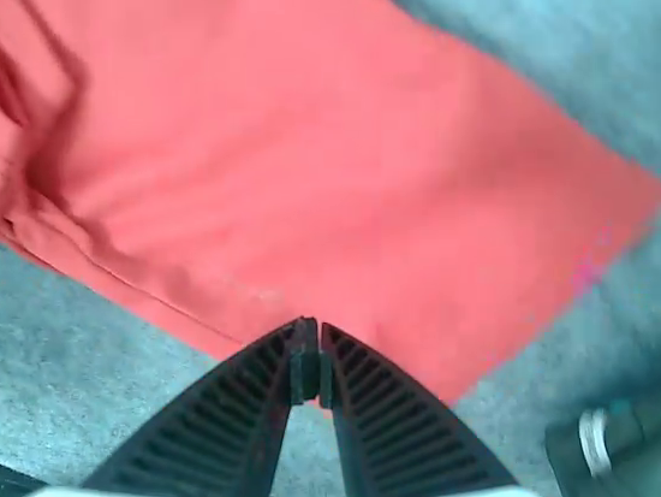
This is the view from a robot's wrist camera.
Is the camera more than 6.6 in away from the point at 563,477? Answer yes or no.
Yes.

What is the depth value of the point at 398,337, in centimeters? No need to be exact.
In this image, the depth of the point at 398,337 is roughly 23 cm.

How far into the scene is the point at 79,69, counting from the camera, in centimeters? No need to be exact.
From the viewpoint of this photo, the point at 79,69 is 19 cm away.

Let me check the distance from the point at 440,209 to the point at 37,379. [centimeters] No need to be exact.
Measured in 3D, the distance from the point at 440,209 to the point at 37,379 is 19 cm.

